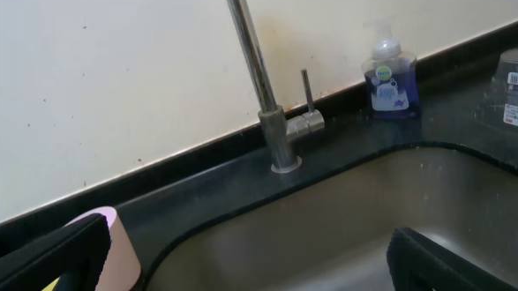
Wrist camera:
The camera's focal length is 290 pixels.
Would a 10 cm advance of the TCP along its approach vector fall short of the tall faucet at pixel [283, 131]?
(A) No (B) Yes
(B)

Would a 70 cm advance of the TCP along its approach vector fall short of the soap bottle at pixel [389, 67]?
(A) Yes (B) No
(B)

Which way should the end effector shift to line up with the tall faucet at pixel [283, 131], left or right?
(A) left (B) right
(B)

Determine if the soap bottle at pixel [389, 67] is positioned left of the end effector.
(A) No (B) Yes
(A)

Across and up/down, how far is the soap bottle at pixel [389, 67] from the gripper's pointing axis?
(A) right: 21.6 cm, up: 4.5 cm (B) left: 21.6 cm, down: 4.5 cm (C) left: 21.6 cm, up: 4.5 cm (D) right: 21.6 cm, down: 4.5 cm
(D)

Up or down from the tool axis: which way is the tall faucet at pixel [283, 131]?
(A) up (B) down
(B)

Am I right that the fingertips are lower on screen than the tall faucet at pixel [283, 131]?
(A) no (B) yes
(B)

